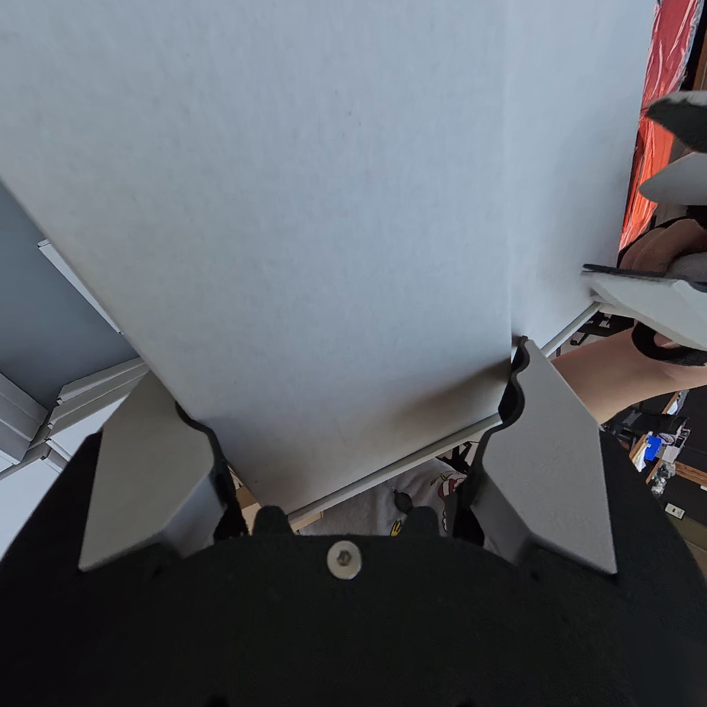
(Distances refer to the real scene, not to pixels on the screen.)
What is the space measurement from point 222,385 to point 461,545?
64 mm

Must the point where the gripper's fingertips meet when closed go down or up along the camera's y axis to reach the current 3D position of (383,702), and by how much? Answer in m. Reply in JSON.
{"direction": "down", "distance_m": 0.058}

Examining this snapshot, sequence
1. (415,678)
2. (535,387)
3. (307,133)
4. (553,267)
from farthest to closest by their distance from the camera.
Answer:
(553,267) → (535,387) → (307,133) → (415,678)

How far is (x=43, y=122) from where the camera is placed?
0.047 meters

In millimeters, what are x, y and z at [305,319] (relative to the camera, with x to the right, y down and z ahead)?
(-12, -9, 77)

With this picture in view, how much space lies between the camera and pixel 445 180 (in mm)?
74

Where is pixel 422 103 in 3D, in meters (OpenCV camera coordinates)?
(0.015, -0.054, 0.065)

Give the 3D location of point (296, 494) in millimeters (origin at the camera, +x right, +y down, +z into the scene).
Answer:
(-20, 50, 106)

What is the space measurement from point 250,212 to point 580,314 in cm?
16.6

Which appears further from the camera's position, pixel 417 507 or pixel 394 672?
pixel 417 507

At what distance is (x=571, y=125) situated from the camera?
10.6 cm

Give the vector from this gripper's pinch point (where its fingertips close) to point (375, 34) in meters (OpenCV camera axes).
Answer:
(0.005, -0.046, -0.096)

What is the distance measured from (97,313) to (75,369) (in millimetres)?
104

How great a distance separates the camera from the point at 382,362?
9.1 centimetres

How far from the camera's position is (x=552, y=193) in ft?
0.366

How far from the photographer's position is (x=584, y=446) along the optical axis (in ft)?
0.243

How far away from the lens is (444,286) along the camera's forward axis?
0.286 feet

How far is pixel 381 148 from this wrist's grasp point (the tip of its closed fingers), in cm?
9.3

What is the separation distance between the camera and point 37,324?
466mm

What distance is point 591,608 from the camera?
47 mm

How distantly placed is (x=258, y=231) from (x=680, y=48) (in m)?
1.354

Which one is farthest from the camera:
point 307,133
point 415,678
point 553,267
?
point 553,267

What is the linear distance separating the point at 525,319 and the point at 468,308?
51mm

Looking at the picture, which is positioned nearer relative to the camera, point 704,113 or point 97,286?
point 97,286

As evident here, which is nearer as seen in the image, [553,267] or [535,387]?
[535,387]

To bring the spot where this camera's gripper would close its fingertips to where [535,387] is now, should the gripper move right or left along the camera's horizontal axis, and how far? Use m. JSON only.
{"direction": "right", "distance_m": 0.057}

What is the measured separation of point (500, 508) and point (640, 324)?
17.2 cm
